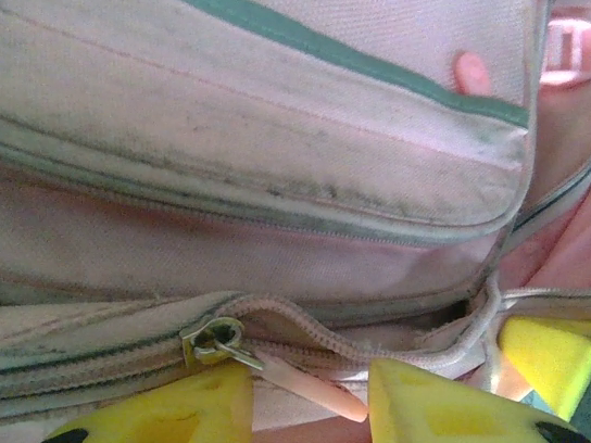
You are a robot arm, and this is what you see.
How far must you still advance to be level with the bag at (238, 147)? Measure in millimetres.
Something like 28 millimetres.
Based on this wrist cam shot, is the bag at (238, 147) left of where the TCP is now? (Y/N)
Y.
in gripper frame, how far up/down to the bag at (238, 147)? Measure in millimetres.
It's 45 millimetres up.
